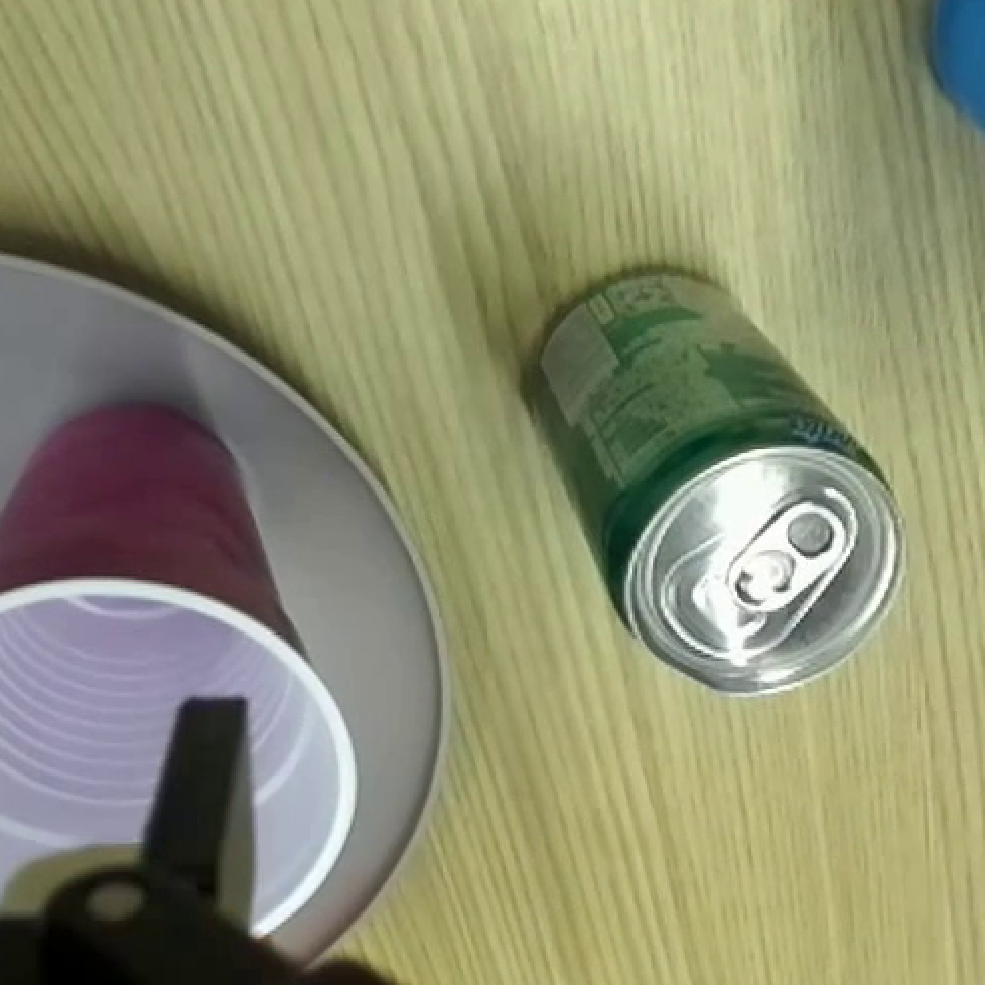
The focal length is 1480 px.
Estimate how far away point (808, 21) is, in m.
0.325
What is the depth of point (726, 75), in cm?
33.0
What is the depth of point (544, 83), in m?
0.329
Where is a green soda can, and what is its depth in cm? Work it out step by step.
Position in the image: (669, 389)
Opposite edges: (603, 575), (811, 390)
Size in pixels = sqrt((811 - 603)**2 + (575 - 390)**2) = 278 px
Actual size ~ 5.6 cm
Distance from the camera = focal length * actual size / size in pixels = 1480 * 5.6 / 278 = 29.8 cm
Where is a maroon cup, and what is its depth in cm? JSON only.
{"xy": [117, 518], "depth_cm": 28.9}
